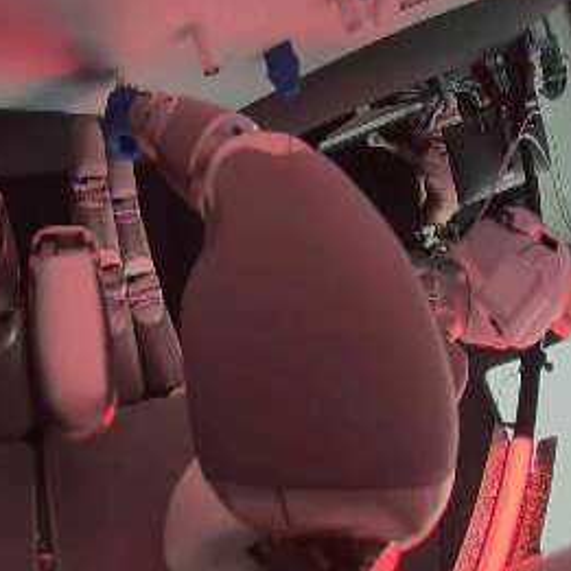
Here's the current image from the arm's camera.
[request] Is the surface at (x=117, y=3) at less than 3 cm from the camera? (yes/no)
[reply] No
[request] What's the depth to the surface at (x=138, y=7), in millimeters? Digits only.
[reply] 74
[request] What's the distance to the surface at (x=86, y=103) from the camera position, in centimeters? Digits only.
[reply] 11.4
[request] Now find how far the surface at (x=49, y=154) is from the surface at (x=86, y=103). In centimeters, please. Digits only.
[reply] 6.8
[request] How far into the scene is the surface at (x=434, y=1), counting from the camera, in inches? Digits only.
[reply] 6.1
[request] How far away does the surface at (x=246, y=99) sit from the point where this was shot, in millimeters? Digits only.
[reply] 229
